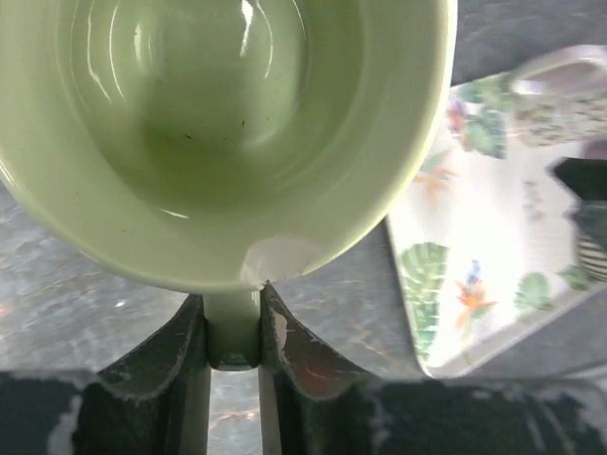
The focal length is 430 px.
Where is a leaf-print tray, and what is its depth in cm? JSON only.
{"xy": [480, 227], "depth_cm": 49.1}
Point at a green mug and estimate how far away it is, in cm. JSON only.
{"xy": [203, 128], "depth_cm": 13.8}
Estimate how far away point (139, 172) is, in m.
0.125
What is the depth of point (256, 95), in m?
0.138
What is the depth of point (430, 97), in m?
0.105
